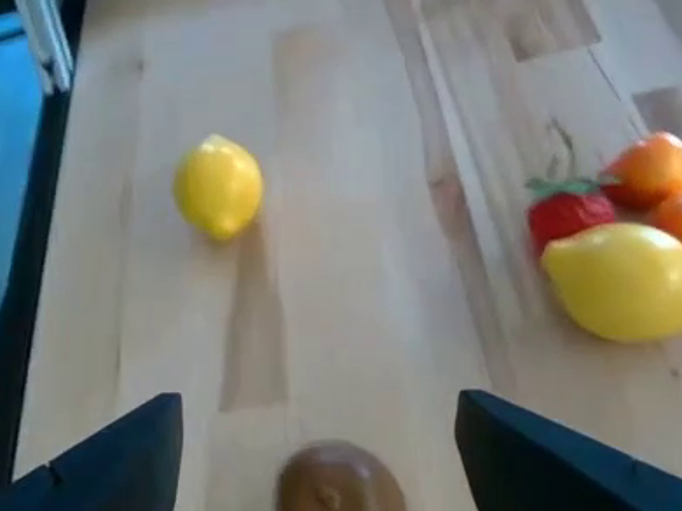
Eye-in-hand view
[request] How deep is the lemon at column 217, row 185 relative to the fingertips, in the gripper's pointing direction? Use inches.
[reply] 6.8
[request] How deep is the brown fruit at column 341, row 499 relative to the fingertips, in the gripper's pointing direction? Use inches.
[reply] 2.4
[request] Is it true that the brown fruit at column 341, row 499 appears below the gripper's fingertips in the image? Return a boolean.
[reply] true
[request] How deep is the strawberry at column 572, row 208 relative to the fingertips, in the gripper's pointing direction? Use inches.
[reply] 5.1
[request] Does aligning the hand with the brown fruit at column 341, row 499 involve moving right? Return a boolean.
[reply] true
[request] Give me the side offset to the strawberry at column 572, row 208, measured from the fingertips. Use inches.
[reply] 4.2 right
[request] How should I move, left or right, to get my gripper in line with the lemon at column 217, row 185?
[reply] left
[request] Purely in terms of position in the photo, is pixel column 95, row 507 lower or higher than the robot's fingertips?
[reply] lower
